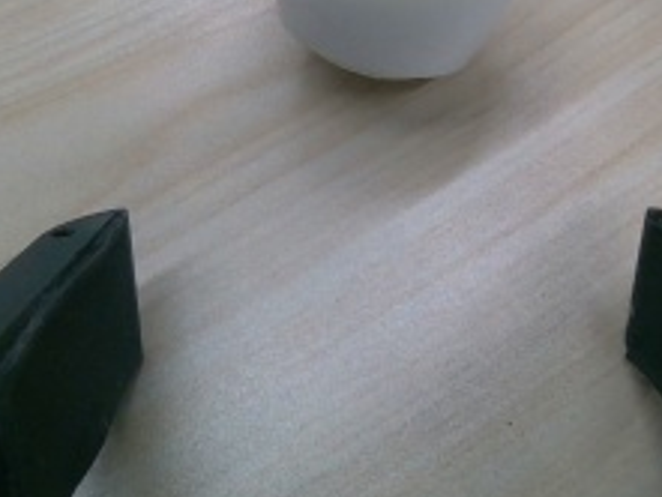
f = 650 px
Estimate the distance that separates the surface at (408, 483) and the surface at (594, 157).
Roughly 6.9 cm.
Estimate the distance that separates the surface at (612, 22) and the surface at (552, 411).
Roughly 8.6 cm.
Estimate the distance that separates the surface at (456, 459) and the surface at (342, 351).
Roughly 2.4 cm.
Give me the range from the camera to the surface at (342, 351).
Roughly 10.7 cm.
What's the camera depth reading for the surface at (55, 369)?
Roughly 7.1 cm.
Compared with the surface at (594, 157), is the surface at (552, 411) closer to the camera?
Yes.
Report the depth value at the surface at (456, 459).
Roughly 10.0 cm.
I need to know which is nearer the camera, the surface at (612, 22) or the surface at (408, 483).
The surface at (408, 483).
